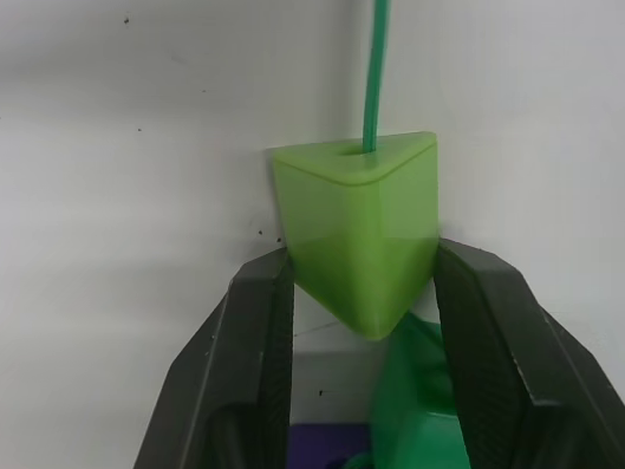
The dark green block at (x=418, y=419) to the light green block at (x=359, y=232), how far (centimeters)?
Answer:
4 centimetres.
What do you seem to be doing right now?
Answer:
Gripping a block that has a cord coming out of it, perhaps to thread or move it.
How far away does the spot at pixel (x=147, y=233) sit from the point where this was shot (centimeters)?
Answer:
11 centimetres.
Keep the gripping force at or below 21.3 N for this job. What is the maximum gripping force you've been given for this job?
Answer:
21.3 N
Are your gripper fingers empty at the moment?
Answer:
No, they're around a block
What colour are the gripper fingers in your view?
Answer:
Black
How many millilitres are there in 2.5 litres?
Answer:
2,500 millilitres
